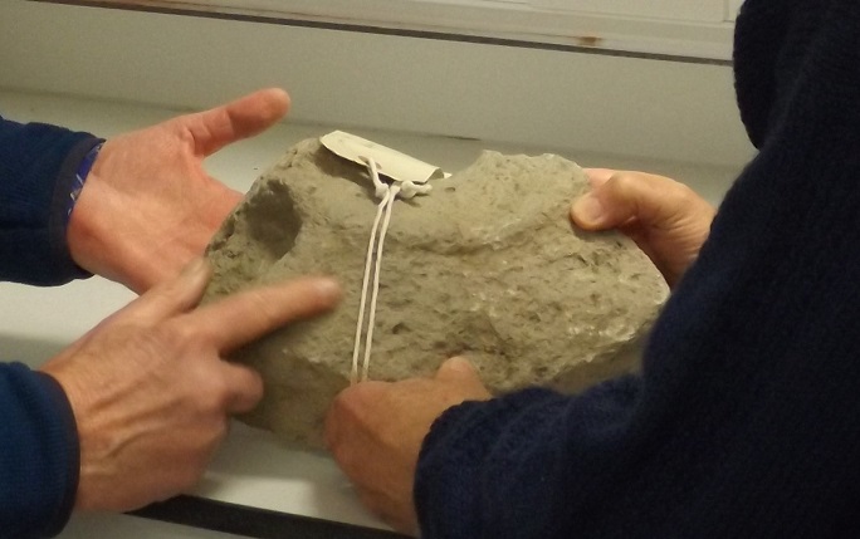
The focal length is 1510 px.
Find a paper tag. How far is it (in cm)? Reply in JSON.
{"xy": [381, 157], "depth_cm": 80.6}
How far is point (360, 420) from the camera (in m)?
0.76
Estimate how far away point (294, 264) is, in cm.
78.2
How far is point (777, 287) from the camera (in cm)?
59.6
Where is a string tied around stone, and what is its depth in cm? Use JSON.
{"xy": [377, 260], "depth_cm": 77.1}
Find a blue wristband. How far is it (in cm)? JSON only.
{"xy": [82, 176], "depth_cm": 90.8}
